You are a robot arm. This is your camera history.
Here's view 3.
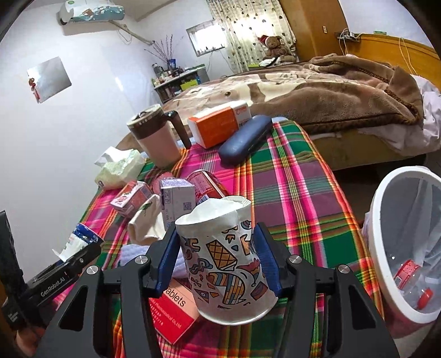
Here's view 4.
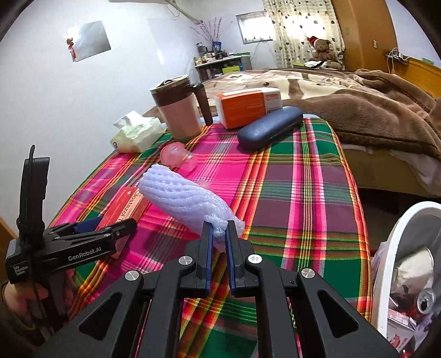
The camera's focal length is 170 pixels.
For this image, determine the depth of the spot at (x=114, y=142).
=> 15.6 in
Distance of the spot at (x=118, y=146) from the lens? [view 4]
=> 15.4 in
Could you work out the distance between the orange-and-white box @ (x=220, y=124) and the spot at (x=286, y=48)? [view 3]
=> 94.5 in
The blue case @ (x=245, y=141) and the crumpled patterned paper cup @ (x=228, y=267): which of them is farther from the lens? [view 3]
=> the blue case
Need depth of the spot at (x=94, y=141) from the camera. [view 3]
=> 48.1 in
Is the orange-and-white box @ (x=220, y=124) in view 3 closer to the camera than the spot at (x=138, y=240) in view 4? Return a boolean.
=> false
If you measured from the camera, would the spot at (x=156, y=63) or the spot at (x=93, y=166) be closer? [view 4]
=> the spot at (x=93, y=166)
